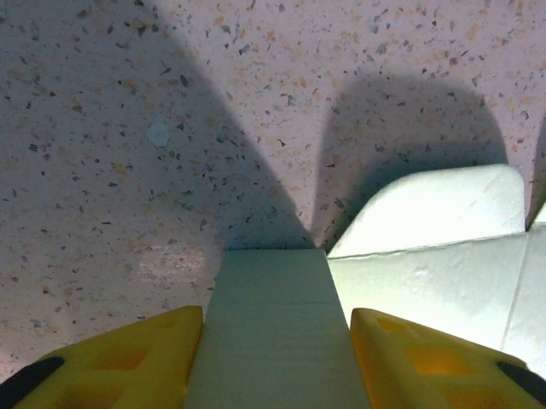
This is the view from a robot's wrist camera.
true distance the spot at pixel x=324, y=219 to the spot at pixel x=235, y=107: 5.6 centimetres
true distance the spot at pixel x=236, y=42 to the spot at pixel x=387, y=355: 9.9 centimetres
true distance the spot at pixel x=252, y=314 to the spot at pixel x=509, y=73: 13.2 centimetres
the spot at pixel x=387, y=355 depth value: 6.6 centimetres
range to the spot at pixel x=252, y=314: 9.2 centimetres
